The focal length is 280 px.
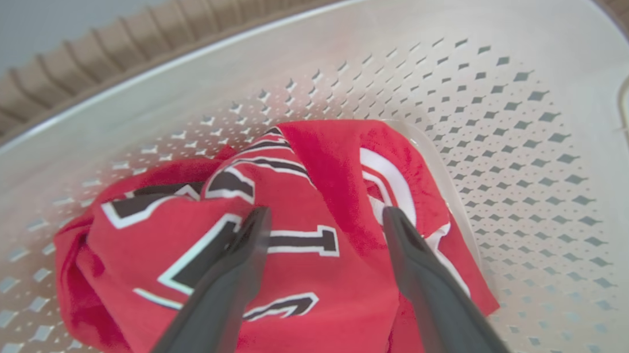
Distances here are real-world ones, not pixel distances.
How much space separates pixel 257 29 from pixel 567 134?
150 mm

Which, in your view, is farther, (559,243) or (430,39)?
(559,243)

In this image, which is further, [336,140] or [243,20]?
[336,140]

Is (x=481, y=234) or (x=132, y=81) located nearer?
(x=132, y=81)

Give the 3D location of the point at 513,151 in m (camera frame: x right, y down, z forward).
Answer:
(0.118, -0.015, 0.157)

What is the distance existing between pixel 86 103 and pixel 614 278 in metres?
0.235

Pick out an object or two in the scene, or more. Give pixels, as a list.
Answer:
- lettered red fabric [322,286]

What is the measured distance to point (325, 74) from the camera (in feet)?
0.407

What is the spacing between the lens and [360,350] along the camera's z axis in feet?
0.420

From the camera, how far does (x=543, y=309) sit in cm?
16.5

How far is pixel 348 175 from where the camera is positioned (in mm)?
132

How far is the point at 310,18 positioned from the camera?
8.5 centimetres

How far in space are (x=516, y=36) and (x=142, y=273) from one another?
0.555 ft

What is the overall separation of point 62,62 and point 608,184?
20.9cm

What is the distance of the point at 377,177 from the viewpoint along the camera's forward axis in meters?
0.155

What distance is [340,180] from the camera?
13.4 cm

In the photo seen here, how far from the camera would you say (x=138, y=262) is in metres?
0.088

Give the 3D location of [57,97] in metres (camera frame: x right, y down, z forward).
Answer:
(-0.065, -0.020, 0.072)
